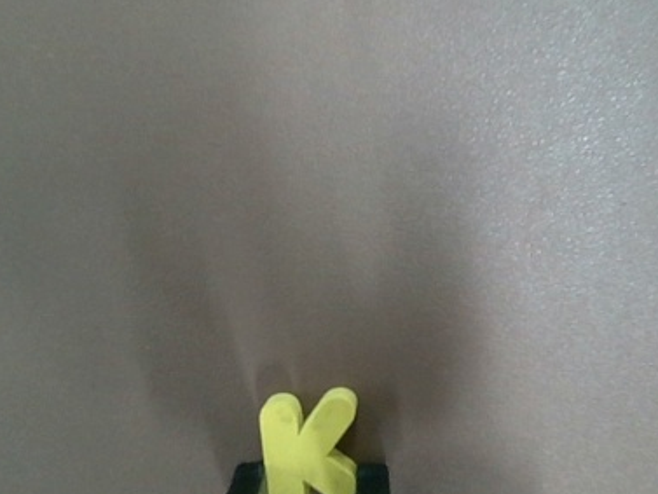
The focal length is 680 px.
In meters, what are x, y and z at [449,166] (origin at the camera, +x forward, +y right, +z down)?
(0.152, 0.027, -0.018)

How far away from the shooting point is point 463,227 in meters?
0.152

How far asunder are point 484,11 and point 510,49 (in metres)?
0.010

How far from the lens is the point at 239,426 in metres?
0.161

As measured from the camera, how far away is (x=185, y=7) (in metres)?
0.157

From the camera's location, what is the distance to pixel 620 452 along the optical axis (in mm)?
150

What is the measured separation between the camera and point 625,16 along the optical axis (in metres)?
0.145

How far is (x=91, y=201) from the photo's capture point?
0.533 feet

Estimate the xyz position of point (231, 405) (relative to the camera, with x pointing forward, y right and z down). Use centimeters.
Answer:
(16.1, -2.3, 3.7)

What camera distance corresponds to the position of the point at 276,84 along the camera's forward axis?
0.156 meters

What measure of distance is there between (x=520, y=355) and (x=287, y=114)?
0.076m

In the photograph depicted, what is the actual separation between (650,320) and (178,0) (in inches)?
5.10

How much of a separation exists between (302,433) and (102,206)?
0.071 m

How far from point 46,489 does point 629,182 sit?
0.156 meters

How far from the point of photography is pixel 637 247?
14.8cm

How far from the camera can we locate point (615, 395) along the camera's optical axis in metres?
0.150

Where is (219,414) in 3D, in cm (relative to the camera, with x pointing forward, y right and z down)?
(16.1, -2.6, 4.0)

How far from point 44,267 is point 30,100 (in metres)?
0.040
